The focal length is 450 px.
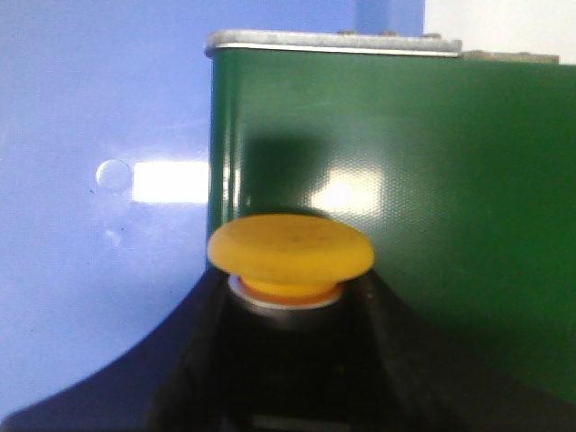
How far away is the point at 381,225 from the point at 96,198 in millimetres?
137

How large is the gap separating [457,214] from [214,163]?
0.082 m

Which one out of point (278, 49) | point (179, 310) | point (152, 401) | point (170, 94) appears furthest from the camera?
point (170, 94)

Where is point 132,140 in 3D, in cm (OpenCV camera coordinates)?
(-7.3, -3.5, 20.9)

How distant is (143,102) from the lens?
208mm

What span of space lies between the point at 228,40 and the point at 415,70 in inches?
2.38

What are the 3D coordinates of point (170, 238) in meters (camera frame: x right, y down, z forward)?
(-0.055, 0.011, 0.211)

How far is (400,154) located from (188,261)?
0.115 metres

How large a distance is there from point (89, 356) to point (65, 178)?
84 mm

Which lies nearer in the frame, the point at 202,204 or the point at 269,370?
the point at 269,370

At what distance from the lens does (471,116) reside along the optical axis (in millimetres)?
143

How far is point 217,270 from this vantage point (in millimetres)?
122

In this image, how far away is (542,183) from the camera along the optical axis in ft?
0.476

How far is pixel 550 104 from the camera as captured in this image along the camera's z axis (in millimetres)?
143

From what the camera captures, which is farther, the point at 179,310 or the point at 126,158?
the point at 126,158

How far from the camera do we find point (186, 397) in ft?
0.251

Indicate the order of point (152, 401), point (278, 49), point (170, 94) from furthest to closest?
point (170, 94)
point (278, 49)
point (152, 401)

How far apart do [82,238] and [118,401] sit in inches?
6.51

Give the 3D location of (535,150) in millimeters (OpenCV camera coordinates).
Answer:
(80, -21, 144)

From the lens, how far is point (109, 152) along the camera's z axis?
20.9 cm

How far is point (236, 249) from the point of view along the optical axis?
0.112 m

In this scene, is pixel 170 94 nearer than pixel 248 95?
No

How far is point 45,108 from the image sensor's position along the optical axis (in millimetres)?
208
